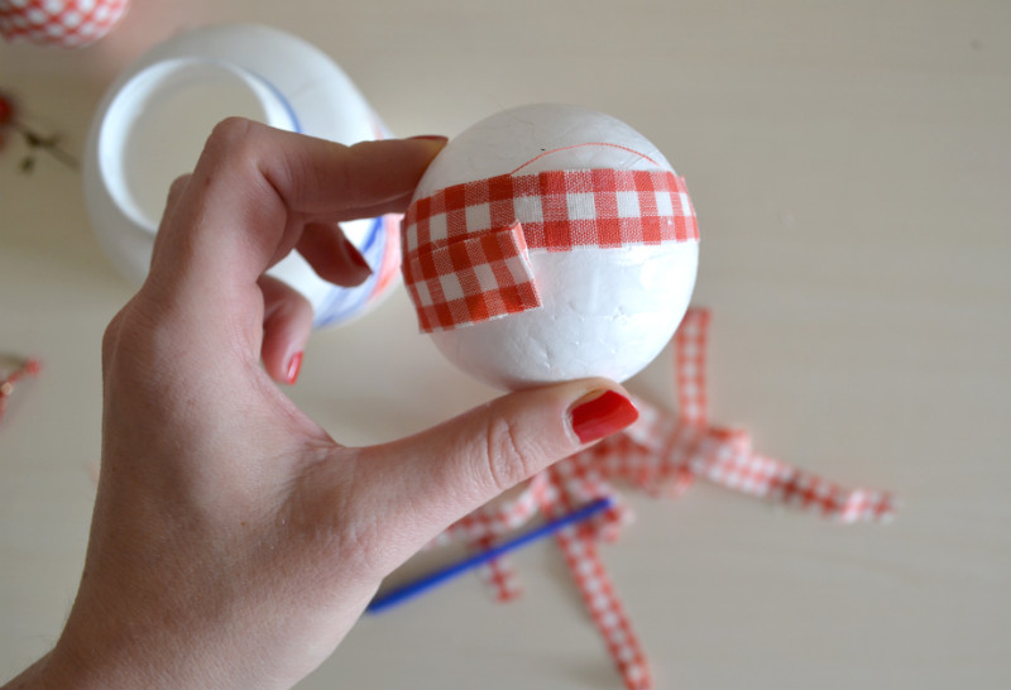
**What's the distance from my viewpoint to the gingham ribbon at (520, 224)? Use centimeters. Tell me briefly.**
It's 21.4 cm away.

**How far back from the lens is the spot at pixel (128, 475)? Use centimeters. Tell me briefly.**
Its depth is about 23.5 cm.

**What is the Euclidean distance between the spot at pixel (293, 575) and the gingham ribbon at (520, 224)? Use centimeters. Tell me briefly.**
They're about 10.4 cm apart.

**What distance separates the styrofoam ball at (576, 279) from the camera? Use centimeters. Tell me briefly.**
I'd say 21.7 cm.

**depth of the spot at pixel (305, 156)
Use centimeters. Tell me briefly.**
Roughly 25.3 cm from the viewpoint.

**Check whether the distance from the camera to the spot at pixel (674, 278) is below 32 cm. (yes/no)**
Yes.

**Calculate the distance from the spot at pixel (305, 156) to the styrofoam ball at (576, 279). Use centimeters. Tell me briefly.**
My estimate is 8.8 cm.

